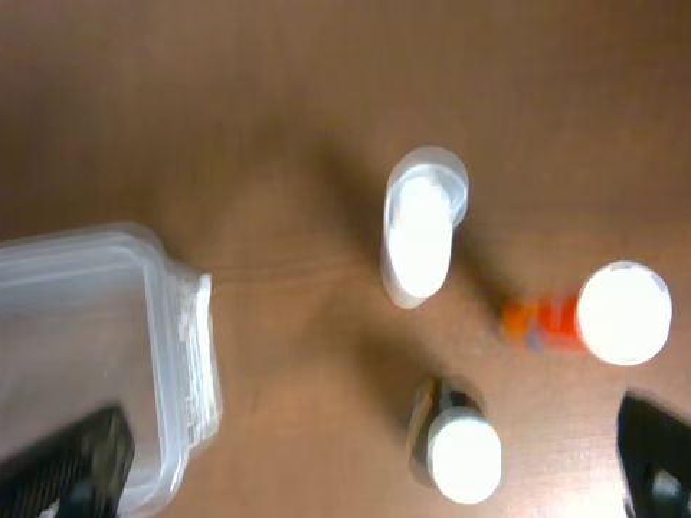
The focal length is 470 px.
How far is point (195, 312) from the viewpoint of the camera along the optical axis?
28.9 cm

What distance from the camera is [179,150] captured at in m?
0.346

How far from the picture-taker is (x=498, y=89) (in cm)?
33.7

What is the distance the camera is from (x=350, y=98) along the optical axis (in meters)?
0.344

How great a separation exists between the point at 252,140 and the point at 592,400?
29.6 centimetres

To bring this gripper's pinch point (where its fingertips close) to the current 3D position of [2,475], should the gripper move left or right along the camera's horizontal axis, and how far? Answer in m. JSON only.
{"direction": "left", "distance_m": 0.050}

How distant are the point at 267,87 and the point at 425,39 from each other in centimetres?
12.4

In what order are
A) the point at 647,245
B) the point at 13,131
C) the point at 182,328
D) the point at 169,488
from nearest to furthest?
1. the point at 169,488
2. the point at 182,328
3. the point at 647,245
4. the point at 13,131

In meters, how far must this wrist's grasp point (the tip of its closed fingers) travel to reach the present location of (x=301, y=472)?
0.242

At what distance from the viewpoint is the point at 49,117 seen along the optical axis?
358 millimetres

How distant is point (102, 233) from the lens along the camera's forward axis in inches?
13.42

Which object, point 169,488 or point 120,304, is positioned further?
point 120,304

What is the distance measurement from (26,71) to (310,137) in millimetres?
231

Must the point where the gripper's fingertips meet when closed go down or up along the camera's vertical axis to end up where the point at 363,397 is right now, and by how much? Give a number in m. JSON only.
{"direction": "down", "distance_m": 0.058}

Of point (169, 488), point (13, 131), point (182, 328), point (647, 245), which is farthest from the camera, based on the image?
point (13, 131)

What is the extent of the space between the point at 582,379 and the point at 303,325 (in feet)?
0.623

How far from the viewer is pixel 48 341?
332 mm

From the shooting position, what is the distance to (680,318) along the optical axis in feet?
1.005

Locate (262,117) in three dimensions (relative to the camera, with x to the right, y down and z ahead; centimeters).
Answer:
(-6.1, -10.5, 34.6)

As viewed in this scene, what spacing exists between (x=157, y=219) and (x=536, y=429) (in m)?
0.298

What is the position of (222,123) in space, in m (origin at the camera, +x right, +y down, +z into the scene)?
(-0.091, -0.101, 0.347)

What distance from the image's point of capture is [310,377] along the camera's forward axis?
0.317 meters

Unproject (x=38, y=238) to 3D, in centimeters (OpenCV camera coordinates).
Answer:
(-22.4, -1.5, 34.4)

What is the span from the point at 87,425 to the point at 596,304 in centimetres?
17.6

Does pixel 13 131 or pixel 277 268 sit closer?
pixel 277 268

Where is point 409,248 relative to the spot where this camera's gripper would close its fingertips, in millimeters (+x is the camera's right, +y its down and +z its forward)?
(28, -40, 122)

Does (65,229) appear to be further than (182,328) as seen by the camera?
Yes
